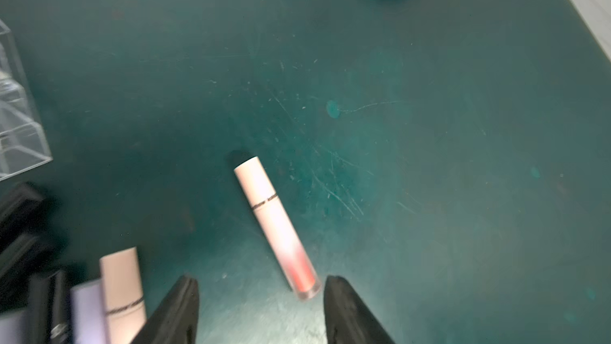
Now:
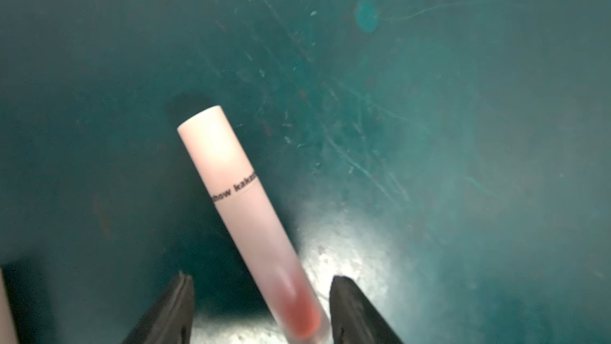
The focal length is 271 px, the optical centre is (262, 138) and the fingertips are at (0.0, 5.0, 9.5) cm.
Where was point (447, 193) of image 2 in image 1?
[386, 211]
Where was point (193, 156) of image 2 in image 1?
[242, 184]
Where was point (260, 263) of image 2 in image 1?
[279, 247]
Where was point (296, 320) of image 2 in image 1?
[299, 281]
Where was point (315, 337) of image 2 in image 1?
[310, 291]
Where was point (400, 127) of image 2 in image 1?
[356, 171]
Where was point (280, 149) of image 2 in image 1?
[288, 182]
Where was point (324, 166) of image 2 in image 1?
[313, 193]
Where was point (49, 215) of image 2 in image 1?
[159, 217]
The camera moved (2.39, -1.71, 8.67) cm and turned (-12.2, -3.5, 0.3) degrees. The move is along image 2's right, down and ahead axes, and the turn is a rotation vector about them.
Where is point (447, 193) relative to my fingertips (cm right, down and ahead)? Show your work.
In image 1: (386, 211)
Lens distortion: small
Without the rotation = (386, 211) rotated by (12.2, 3.5, -0.3) degrees = (402, 152)
Shift in x = 402 - 447 = -45 px
Pixels from centre = 402 - 262 = 140 px
Depth = (focal length * move right - pixels from centre * move ahead) / shift = (271 * 2.39 - 140 * 8.67) / (-45) = (647.69 - 1213.8) / (-45) = -566.11 / (-45) = 12.6 cm
Right of the camera: about 8.7 cm
Down from the camera: about 2.4 cm
From the fingertips = (right, down, depth) - fingertips = (8.7, 2.4, 12.6) - (0.0, 5.0, 9.5) = (8.7, -2.6, 3.1) cm
Between the fingers? no
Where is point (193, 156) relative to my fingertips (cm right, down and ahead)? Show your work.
In image 1: (242, 184)
Lens distortion: small
Without the rotation = (242, 184) rotated by (12.2, 3.5, -0.3) degrees = (259, 126)
Shift in x = 259 - 193 = 66 px
Pixels from centre = 259 - 262 = -3 px
Depth = (focal length * move right - pixels from centre * move ahead) / shift = (271 * 2.39 - (-3) * 8.67) / 66 = (647.69 - (-26.01)) / 66 = 673.7 / 66 = 10.2 cm
Right of the camera = (x - centre x) * depth / focal length = (193 - 262) * 10.2 / 271 = -2.6 cm
Down from the camera = (y - centre y) * depth / focal length = (156 - 138) * 10.2 / 271 = 0.7 cm
From the fingertips = (right, down, depth) - fingertips = (-2.6, 0.7, 10.2) - (0.0, 5.0, 9.5) = (-2.6, -4.3, 0.7) cm
Between the fingers? no
